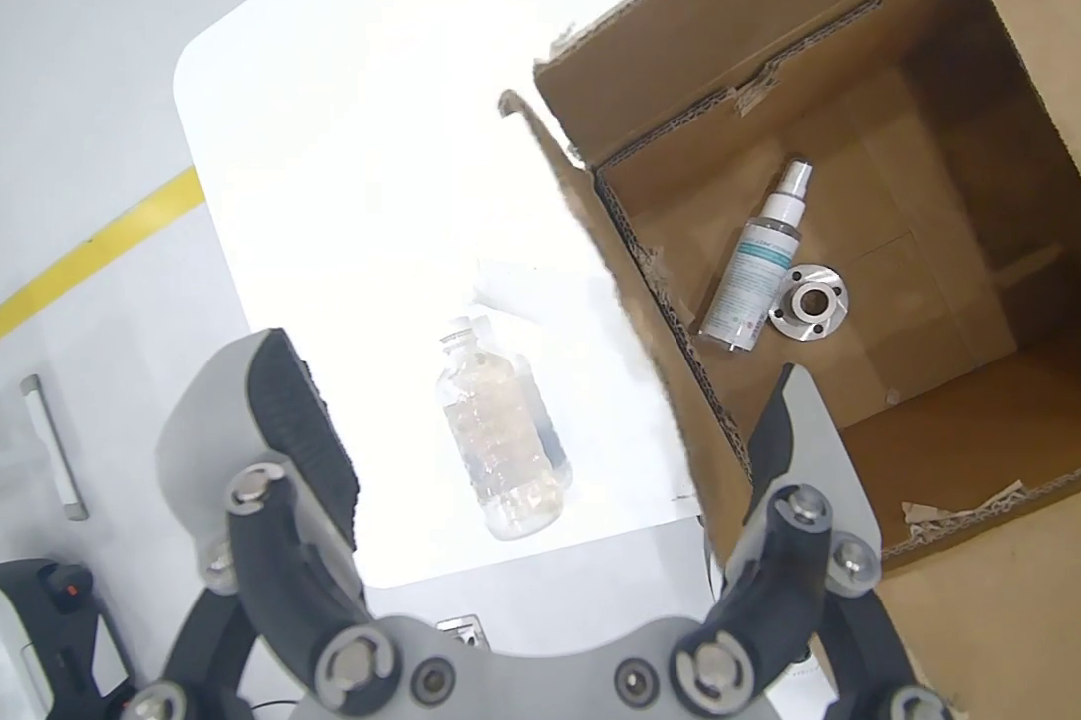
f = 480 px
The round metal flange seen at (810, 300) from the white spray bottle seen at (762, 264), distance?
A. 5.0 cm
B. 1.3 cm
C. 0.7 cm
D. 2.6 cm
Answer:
A
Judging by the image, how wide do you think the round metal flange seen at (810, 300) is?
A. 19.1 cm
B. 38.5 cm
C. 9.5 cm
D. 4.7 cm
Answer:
D
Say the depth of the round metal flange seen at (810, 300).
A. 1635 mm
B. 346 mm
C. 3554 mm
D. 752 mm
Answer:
B
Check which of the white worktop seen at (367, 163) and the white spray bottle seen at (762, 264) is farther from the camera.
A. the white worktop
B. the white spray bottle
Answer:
A
